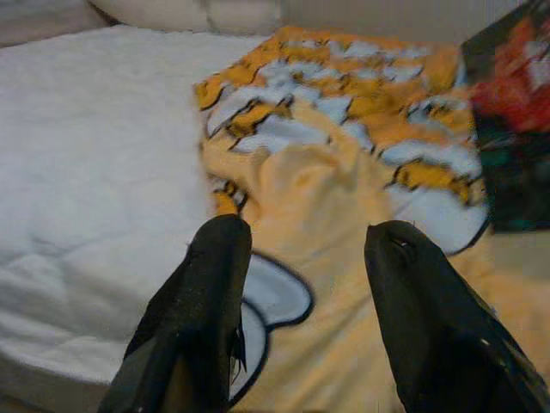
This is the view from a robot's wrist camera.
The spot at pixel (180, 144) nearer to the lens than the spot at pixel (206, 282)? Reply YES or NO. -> NO
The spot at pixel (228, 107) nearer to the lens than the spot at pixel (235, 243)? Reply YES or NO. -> NO
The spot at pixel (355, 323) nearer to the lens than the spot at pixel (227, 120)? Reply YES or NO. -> YES
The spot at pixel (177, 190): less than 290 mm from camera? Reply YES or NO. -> NO
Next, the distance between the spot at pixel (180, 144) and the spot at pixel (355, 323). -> about 400 mm
